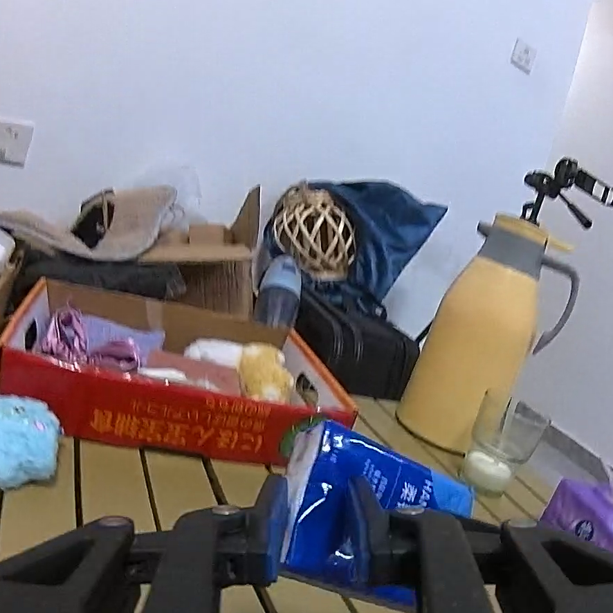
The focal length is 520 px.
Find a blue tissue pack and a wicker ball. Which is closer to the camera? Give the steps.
Blue tissue pack: pixel (328, 453), depth: about 15.8 cm
Wicker ball: pixel (313, 228), depth: about 106.1 cm
Compare the depths: 15.8 < 106.1
Answer: blue tissue pack
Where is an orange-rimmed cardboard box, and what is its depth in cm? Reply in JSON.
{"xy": [97, 403], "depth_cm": 39.3}
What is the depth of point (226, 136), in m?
1.05
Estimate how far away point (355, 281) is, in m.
1.10
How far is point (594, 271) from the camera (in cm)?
217.8
